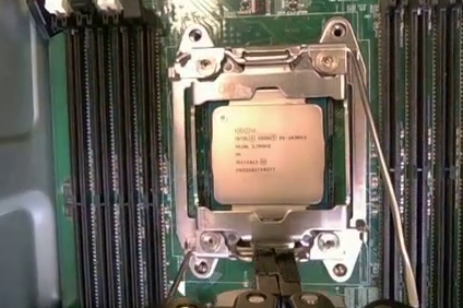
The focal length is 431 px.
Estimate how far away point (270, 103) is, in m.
0.164
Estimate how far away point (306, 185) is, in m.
0.164
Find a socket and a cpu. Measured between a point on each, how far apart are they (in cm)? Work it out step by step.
Socket: at (269, 73), depth: about 16.5 cm
Cpu: at (267, 155), depth: about 16.5 cm
Gap in the image plane: about 3.1 cm
Depth gap = 16.5 - 16.5 = 0.0 cm
Total distance = sqrt(gap in the image plane^2 + depth gap^2) = sqrt(3.1^2 + 0.0^2) = 3.1 cm
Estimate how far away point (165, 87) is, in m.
0.175
